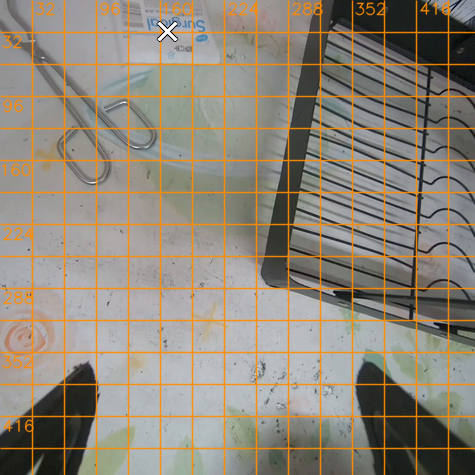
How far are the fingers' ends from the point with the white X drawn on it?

288 mm

